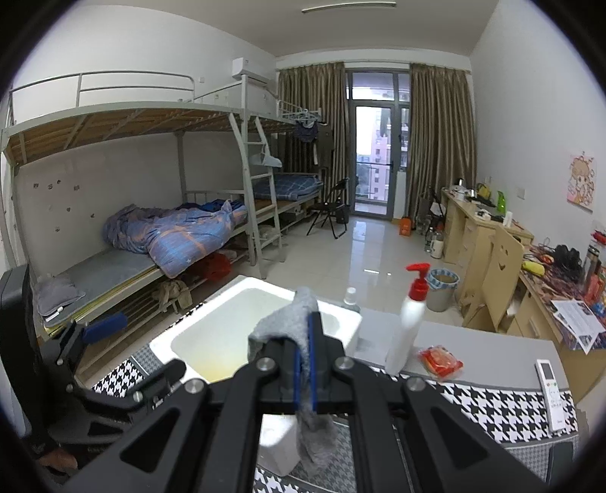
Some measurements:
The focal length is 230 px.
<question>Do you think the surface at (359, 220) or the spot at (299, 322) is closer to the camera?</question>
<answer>spot at (299, 322)</answer>
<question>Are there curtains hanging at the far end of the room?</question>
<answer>Yes, brown curtains hang on both sides of the glass door.</answer>
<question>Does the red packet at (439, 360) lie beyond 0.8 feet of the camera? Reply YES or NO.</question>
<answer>YES.</answer>
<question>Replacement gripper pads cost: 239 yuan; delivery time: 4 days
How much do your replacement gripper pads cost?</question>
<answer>239 yuan</answer>
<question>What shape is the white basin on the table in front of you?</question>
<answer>The white basin is rectangular with rounded corners.</answer>
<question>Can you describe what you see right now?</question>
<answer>I see my gripper holding a grey cloth over a table with a white basin, in a dorm-style room with metal bunk beds on the left, desks on the right and a glass door at the back.</answer>
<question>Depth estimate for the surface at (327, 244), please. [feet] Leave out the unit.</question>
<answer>8.9</answer>
